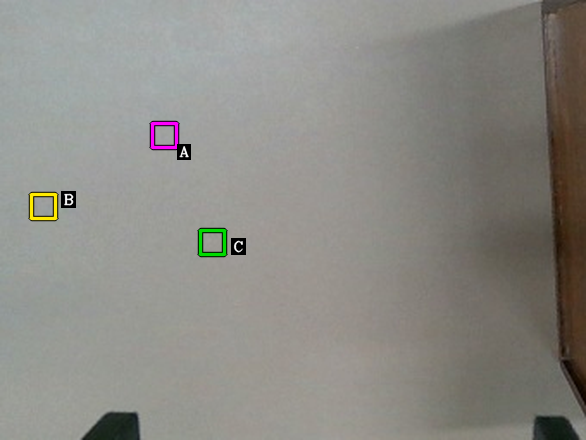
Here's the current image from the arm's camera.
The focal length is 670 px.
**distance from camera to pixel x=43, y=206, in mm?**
682 mm.

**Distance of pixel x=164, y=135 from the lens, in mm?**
646 mm.

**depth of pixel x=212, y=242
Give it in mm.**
662 mm.

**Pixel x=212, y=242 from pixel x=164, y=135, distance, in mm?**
111 mm.

